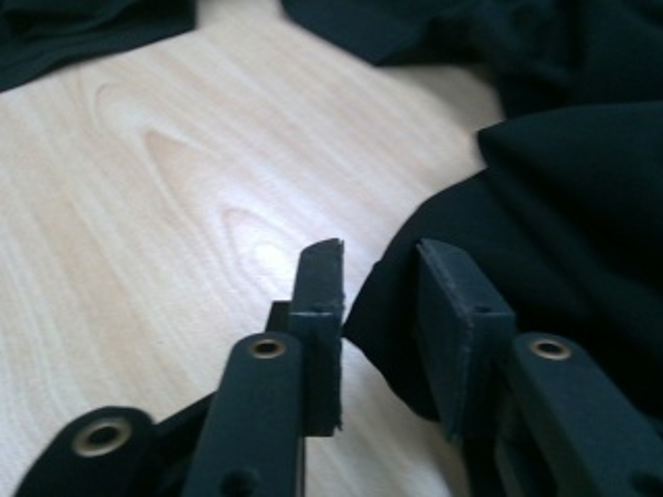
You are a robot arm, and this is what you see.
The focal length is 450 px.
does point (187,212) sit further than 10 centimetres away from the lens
yes
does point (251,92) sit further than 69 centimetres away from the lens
no
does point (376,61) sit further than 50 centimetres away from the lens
no
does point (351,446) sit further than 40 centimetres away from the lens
no
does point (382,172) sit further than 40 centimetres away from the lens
no
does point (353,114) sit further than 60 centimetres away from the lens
no
